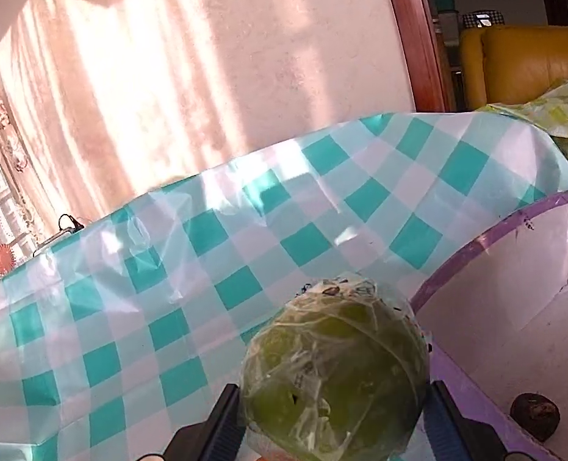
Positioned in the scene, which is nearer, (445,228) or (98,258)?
(445,228)

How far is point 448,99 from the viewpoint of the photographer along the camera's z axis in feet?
2.370

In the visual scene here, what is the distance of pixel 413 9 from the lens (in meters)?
0.633

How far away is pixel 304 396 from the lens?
91 mm

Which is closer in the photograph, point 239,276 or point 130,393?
point 130,393

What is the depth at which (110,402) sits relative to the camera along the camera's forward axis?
1.317 ft

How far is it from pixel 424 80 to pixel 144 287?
0.649 meters

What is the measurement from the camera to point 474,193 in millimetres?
399

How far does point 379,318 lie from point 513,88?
137.5cm

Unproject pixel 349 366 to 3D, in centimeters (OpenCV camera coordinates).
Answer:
(1.7, 3.5, 9.1)

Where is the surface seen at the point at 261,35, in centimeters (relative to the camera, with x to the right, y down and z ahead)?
(-6.7, -47.1, 82.0)

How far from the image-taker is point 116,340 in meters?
0.494

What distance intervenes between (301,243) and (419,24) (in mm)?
509

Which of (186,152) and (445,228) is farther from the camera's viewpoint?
(186,152)

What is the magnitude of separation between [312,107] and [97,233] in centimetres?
55.9

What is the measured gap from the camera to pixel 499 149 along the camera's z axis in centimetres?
37.2

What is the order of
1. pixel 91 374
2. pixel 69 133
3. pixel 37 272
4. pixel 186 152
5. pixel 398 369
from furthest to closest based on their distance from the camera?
pixel 186 152 > pixel 69 133 > pixel 37 272 > pixel 91 374 > pixel 398 369

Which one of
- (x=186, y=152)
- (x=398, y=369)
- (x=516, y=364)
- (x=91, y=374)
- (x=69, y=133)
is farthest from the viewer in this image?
(x=186, y=152)

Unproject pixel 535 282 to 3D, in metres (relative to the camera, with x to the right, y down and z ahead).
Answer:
(0.243, 0.042, 0.304)

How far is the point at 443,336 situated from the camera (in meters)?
0.255

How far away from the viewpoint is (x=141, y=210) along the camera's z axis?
1.801 ft

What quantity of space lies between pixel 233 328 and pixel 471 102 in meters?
1.257

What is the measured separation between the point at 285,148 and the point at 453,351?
425mm
